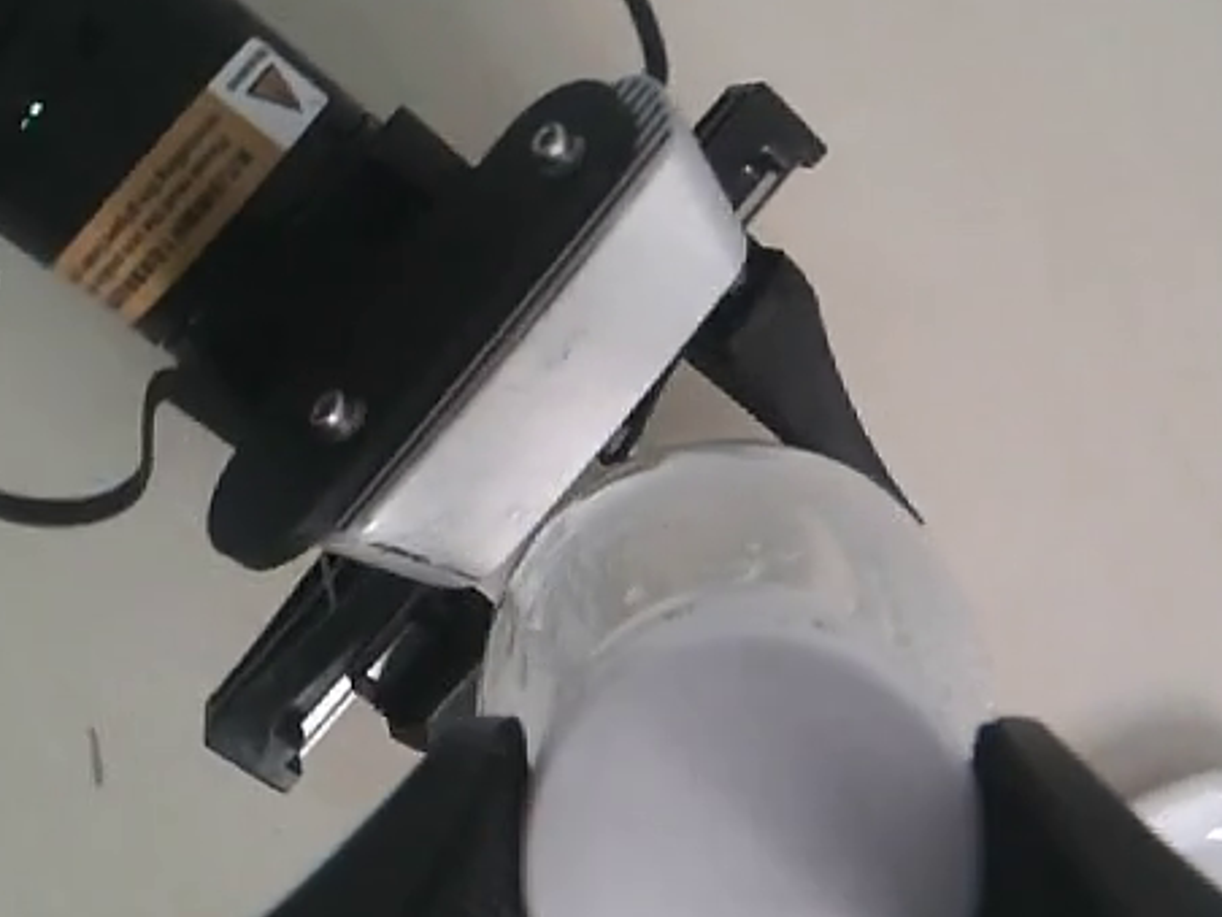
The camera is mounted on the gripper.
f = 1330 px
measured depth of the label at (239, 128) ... 226 mm
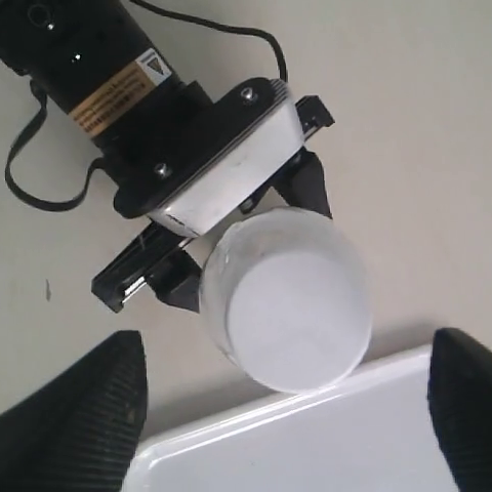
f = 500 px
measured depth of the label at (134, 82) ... 245 mm
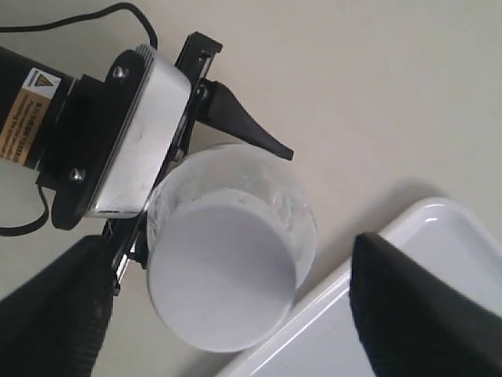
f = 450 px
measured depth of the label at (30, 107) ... 238 mm
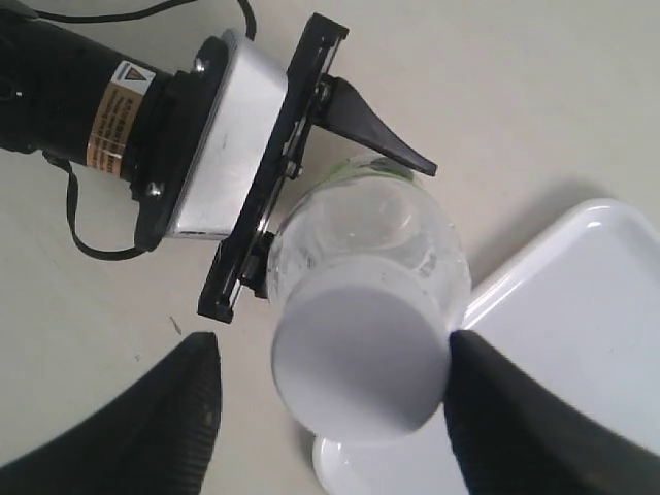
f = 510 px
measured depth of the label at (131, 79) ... 235 mm
